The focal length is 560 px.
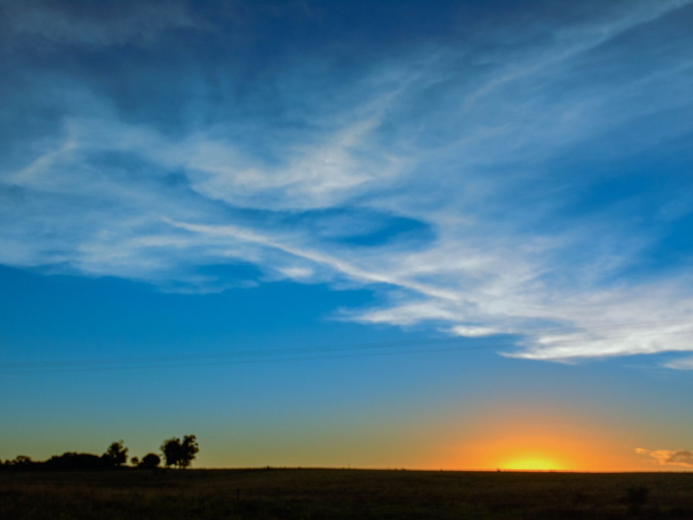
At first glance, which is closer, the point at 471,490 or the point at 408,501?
the point at 408,501

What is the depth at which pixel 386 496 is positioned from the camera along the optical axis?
56.4m

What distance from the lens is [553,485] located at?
70901mm

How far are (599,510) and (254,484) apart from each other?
4707cm

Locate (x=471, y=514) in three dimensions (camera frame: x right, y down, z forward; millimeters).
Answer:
(9571, 19541, 43181)

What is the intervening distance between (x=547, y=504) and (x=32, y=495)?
43974 mm

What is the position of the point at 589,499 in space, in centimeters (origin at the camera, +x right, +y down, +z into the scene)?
(2258, 2239, 5277)

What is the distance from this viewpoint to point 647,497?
51.6 m

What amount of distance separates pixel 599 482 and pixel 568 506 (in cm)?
3553

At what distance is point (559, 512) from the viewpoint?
4371 centimetres

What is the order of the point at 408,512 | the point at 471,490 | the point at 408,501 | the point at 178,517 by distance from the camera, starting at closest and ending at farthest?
the point at 178,517
the point at 408,512
the point at 408,501
the point at 471,490

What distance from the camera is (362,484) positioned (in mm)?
72842

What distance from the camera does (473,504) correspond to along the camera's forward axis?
4973 cm

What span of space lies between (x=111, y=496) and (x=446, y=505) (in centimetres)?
2879

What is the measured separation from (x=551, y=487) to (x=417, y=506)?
28232mm

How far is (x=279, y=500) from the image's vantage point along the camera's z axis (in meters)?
50.8

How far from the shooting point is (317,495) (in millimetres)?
57379

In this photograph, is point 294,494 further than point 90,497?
Yes

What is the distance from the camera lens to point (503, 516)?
42.1m

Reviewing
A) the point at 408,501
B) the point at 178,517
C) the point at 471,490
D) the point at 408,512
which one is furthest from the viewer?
the point at 471,490

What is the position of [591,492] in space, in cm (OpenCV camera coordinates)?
(2564, 2452, 5949)

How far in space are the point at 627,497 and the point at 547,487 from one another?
17.9 meters

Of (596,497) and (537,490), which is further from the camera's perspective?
(537,490)
